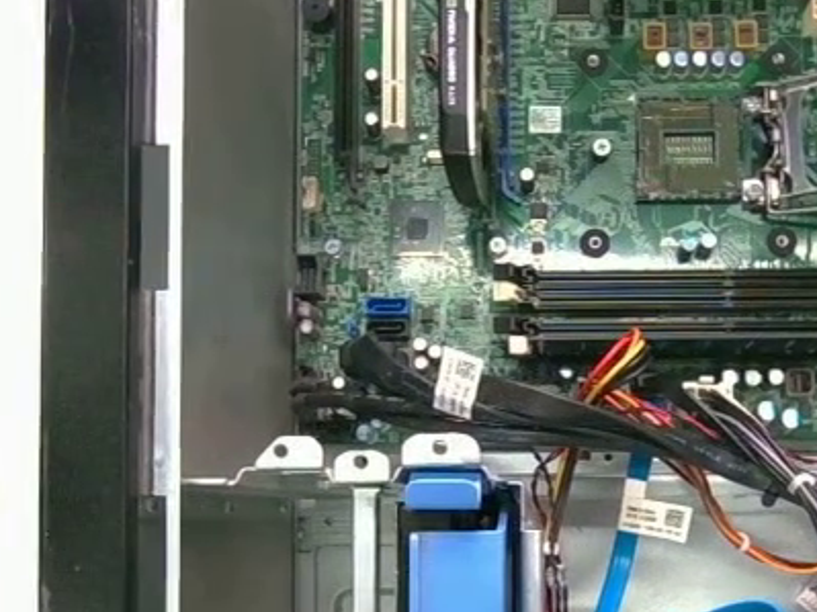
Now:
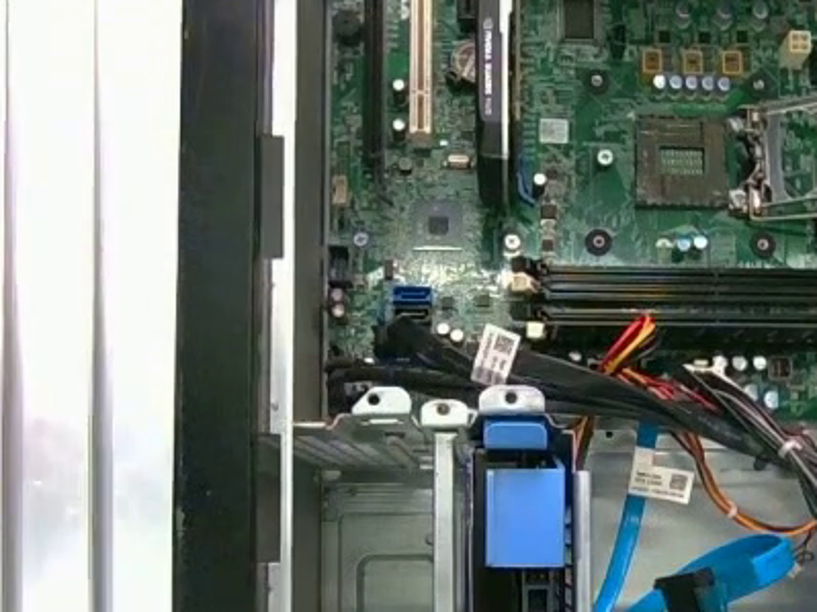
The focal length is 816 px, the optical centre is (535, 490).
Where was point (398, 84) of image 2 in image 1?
[371, 74]
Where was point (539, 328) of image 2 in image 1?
[523, 343]
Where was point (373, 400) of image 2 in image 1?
[280, 451]
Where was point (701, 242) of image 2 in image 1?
[710, 240]
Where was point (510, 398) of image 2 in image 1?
[439, 448]
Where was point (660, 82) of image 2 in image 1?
[664, 60]
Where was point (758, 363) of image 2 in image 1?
[775, 377]
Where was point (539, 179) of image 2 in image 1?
[526, 174]
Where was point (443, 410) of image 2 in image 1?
[360, 463]
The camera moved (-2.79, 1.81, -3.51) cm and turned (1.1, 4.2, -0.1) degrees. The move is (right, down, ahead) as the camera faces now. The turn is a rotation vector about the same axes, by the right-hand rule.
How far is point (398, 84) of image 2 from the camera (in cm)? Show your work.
Match in image 1: (371, 74)
Lens distortion: small
With the camera's turn undone = (371, 74) rotated by (-1.1, -4.2, 0.1) degrees = (310, 86)
Shift in x = 310 - 398 = -88 px
Pixels from centre = 310 - 535 = -225 px
Depth = (focal length * move right - pixels from centre * move ahead) / shift = (816 * (-2.79) - (-225) * (-3.51)) / (-88) = (-2276.64 - 789.75) / (-88) = -3066.39 / (-88) = 34.8 cm
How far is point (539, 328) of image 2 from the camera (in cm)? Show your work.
Match in image 1: (523, 343)
Lens distortion: small
With the camera's turn undone = (523, 343) rotated by (-1.1, -4.2, 0.1) degrees = (463, 359)
Shift in x = 463 - 539 = -76 px
Pixels from centre = 463 - 535 = -72 px
Depth = (focal length * move right - pixels from centre * move ahead) / shift = (816 * (-2.79) - (-72) * (-3.51)) / (-76) = (-2276.64 - 252.72) / (-76) = -2529.36 / (-76) = 33.3 cm
